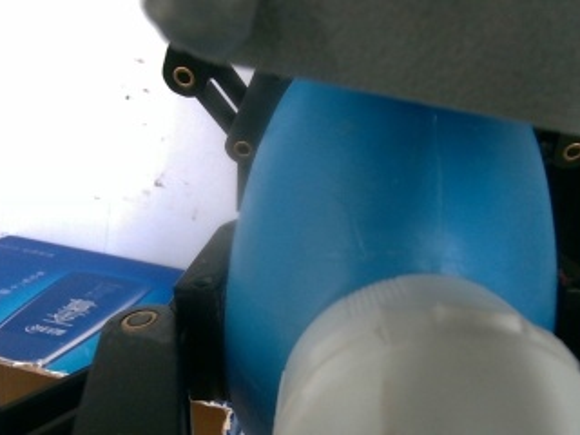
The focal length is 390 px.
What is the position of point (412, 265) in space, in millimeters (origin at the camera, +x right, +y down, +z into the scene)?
(20, 8, 62)

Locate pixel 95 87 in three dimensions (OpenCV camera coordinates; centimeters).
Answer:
(-16.3, -11.0, 34.8)

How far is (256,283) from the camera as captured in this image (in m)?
0.072

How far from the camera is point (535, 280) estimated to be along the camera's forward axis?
68mm

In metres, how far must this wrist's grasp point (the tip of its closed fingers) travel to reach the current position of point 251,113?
0.057

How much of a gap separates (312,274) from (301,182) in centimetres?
1.6

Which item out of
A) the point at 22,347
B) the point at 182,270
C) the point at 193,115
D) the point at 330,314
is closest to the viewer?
the point at 330,314

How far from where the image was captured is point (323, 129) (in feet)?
0.229

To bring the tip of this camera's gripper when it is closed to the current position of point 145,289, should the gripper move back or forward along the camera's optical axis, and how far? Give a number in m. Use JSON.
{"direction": "forward", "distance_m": 0.219}

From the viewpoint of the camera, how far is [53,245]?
378mm

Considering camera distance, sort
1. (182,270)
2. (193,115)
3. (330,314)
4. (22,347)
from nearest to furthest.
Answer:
(330,314) → (22,347) → (193,115) → (182,270)

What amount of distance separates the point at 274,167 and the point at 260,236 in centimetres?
1.3

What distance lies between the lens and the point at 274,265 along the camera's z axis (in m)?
0.070

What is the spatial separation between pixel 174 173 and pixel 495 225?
32.8 cm

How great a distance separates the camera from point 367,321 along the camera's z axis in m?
0.054

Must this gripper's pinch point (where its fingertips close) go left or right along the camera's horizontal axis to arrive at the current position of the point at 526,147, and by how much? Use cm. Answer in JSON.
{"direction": "right", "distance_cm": 2.3}

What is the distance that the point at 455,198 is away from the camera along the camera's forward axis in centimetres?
6.4

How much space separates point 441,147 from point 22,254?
38.2 cm

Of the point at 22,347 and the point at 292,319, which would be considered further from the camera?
the point at 22,347

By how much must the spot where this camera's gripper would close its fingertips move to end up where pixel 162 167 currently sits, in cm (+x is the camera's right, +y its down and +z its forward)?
(-13.3, -5.2, 24.8)

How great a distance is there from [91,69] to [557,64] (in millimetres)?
376

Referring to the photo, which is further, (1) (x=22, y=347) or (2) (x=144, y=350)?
(1) (x=22, y=347)

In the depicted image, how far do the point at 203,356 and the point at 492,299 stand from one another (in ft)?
0.179

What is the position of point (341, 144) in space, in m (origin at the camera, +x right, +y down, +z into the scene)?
(0.009, -0.013, 0.068)

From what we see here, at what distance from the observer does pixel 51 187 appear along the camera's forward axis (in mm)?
372

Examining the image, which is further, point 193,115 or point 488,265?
point 193,115

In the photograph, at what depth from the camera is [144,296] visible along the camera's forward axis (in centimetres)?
31.7
